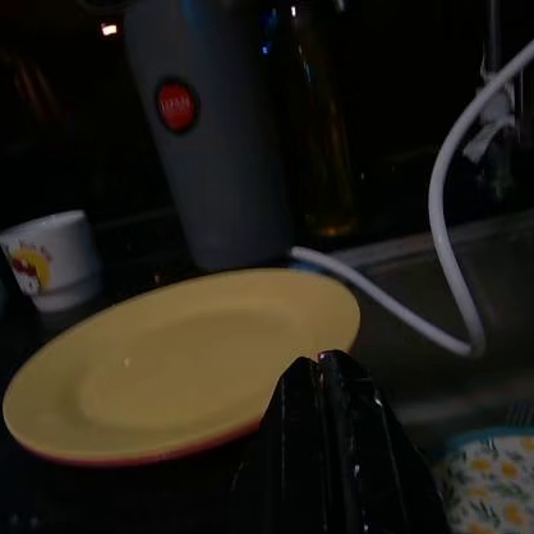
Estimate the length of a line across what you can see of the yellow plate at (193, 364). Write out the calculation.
Physical span ≈ 20.0 cm
Endpoints: (8, 426), (358, 310)
Apparent span = √((358 − 8)² + (426 − 310)²) = 369 px
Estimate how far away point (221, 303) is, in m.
0.405
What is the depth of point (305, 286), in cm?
37.3
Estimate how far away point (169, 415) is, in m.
0.282
